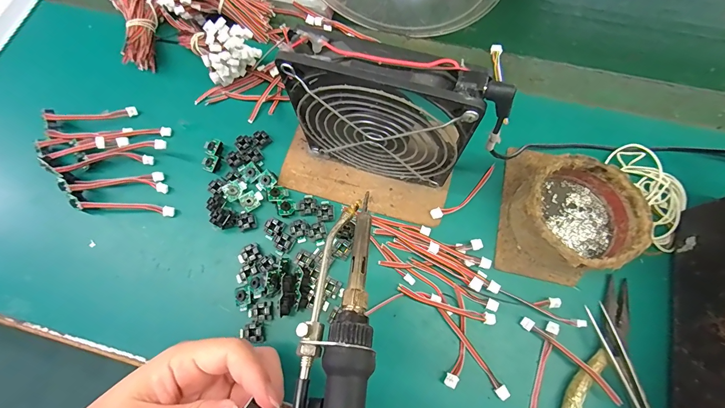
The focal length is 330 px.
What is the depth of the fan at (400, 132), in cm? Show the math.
Edge pixels: (274, 62), (509, 116)
Physical size ≈ 16.9 cm
Size in pixels = √((509 - 274)² + (116 - 62)²) = 241 px
Distance = focal length · physical size / size in pixels = 330 · 16.9 / 241 = 23.1 cm
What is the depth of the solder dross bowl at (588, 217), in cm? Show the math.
Edge pixels: (522, 207), (650, 207)
Physical size ≈ 9.8 cm
Size in pixels = 650 - 522 = 128 px
Distance = focal length · physical size / size in pixels = 330 · 9.8 / 128 = 25.3 cm
